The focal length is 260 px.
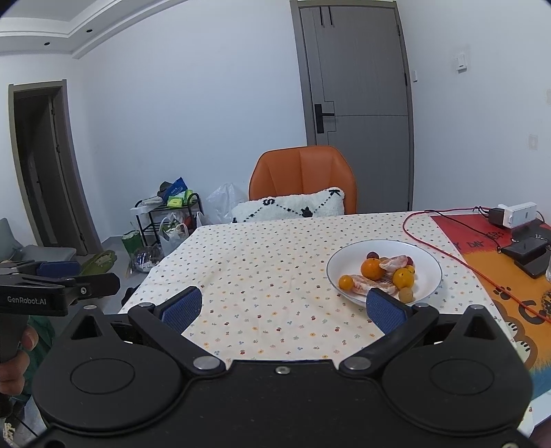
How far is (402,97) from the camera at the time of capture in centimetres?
174.8

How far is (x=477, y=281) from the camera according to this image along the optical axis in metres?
0.381

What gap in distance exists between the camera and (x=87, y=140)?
2.129m

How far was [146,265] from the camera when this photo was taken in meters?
1.977

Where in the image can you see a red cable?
(444, 250)

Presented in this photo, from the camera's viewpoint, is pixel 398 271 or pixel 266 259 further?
pixel 266 259

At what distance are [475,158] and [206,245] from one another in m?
1.299

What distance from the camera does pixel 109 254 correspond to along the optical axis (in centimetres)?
240.0

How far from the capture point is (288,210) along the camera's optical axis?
107.9cm

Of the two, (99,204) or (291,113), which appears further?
(99,204)

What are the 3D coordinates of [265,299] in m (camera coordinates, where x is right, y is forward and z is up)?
(-0.031, 0.450, -0.130)

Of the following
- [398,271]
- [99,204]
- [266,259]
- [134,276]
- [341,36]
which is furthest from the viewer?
[99,204]

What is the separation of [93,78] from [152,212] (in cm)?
170.2

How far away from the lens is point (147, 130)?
6.778 feet

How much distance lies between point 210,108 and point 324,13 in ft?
4.162

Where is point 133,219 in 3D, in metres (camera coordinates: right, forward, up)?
(-1.487, 2.247, 0.083)

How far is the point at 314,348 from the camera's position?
0.331m

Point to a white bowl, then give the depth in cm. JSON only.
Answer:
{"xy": [428, 261], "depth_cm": 42.9}

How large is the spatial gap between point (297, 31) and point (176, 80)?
3.680 feet
